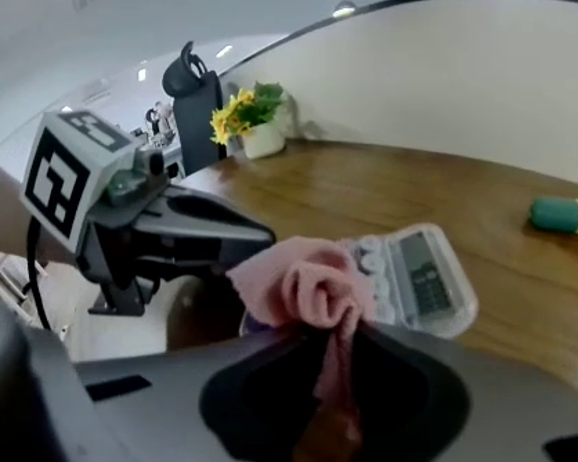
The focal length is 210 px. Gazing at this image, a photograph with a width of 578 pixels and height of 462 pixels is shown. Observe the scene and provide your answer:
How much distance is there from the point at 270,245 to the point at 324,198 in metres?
0.14

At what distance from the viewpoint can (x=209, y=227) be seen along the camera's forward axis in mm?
157

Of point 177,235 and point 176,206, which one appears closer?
point 177,235

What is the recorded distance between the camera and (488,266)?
123 millimetres

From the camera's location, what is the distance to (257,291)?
0.11 meters

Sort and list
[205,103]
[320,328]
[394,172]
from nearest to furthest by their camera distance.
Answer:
[320,328]
[394,172]
[205,103]

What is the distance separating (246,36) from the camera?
3185 mm

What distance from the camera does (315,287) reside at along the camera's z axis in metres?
0.10

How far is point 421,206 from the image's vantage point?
8.11 inches

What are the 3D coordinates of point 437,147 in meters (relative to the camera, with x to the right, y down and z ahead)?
(0.254, -0.147, 0.284)

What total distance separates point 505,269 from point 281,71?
0.62 m

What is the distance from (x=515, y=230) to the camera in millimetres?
130

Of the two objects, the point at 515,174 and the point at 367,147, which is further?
the point at 367,147

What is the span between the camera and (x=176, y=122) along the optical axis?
3.198 ft

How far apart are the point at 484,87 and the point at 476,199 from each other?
7.10 inches

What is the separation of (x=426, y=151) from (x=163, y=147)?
173.9 cm

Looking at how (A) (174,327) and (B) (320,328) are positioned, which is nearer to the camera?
(B) (320,328)

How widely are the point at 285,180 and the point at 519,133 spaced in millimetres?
393

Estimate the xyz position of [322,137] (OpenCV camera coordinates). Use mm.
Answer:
(79, -239, 497)

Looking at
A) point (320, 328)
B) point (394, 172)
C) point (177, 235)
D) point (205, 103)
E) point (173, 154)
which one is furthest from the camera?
point (173, 154)

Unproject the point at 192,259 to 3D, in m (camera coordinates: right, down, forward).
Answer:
(-0.071, 0.021, 0.154)

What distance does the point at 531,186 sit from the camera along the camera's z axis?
15.3cm

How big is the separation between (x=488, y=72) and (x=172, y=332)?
50.0cm
